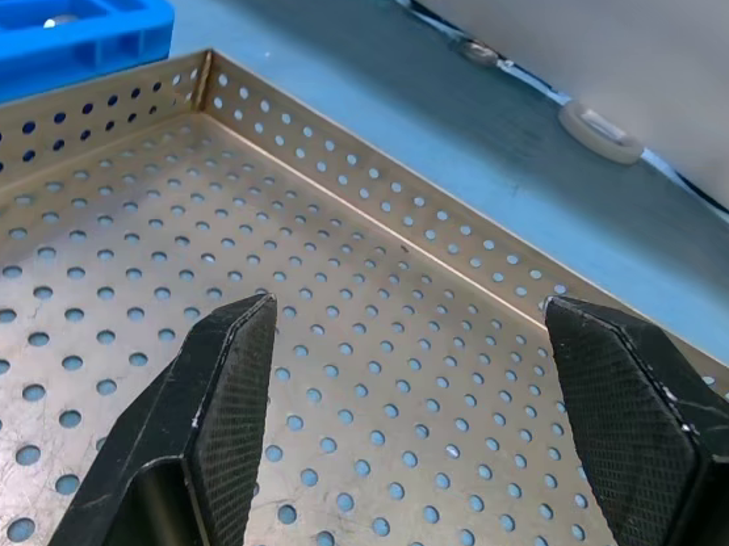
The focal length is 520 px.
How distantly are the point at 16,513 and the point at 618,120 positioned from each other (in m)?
0.577

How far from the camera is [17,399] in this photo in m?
0.159

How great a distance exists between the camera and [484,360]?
9.74 inches

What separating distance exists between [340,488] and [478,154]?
0.272m

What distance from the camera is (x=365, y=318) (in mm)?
238

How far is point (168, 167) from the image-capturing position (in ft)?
0.852

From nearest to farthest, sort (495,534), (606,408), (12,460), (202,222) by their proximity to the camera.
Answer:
1. (606,408)
2. (12,460)
3. (495,534)
4. (202,222)

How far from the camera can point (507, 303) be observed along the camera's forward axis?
0.917ft

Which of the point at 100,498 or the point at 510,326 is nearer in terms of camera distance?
the point at 100,498

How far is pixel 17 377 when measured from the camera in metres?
0.163

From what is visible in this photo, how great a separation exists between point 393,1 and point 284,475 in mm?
550

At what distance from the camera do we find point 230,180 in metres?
0.270

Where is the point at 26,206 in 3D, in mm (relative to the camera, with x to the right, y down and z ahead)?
(-139, -27, 210)

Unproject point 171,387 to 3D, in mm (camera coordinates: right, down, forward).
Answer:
(-25, 15, 69)

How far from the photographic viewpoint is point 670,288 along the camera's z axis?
343 millimetres

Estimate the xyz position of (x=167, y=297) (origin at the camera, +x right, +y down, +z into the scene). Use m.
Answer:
(-0.079, 0.010, 0.209)

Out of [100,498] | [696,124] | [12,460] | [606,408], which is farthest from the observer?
[696,124]

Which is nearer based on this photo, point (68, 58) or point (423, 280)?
point (68, 58)

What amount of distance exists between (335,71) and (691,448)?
1.222 feet

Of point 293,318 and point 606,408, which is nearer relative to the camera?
point 606,408

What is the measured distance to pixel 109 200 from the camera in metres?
0.230

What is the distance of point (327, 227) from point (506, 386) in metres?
0.117

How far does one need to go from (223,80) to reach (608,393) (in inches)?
10.65
